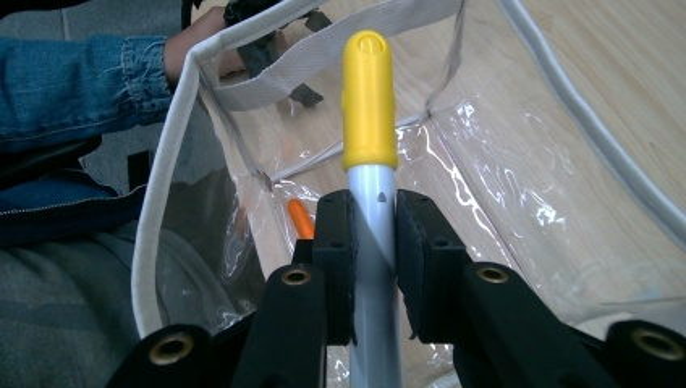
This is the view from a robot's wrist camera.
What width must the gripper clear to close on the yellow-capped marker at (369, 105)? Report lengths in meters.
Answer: 0.019 m
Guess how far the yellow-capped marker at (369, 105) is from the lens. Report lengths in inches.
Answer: 4.9 in
